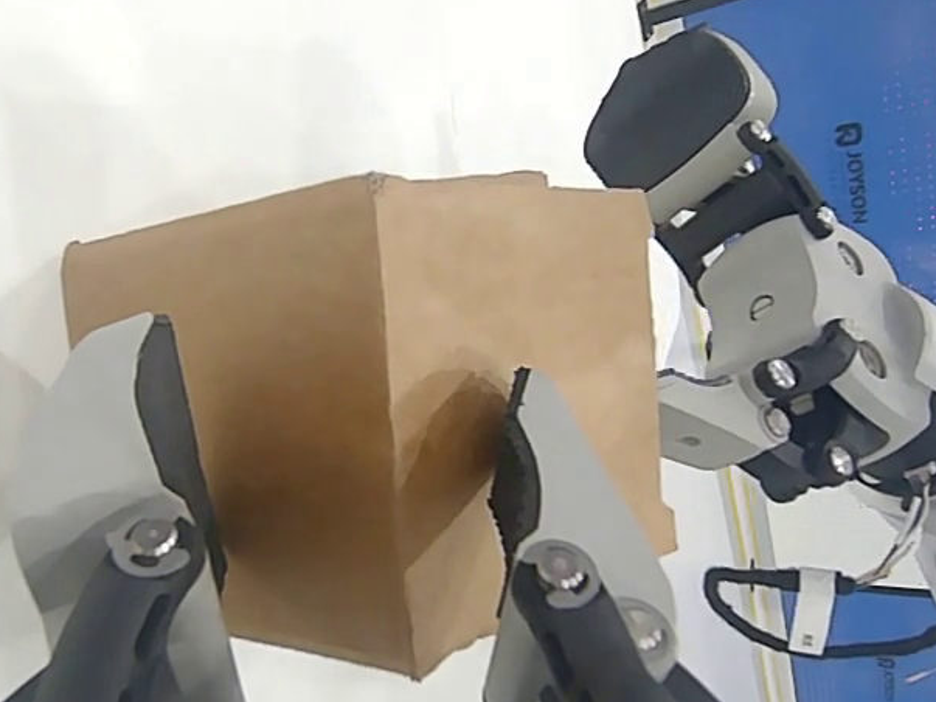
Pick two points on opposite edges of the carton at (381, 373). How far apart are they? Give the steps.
Physical size ≈ 7.9 cm
Opposite edges: (334, 180), (450, 654)
Apparent size = √((450 − 334)² + (654 − 180)²) = 488 px
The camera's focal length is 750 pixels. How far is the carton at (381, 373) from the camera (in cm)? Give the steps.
Depth = focal length × physical size ÷ apparent size = 750 × 7.9 ÷ 488 = 12.1 cm
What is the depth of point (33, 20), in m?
0.154
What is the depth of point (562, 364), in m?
0.144
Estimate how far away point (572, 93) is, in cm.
43.2
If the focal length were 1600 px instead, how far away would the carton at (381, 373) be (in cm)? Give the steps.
Depth = focal length × physical size ÷ apparent size = 1600 × 7.9 ÷ 488 = 25.9 cm
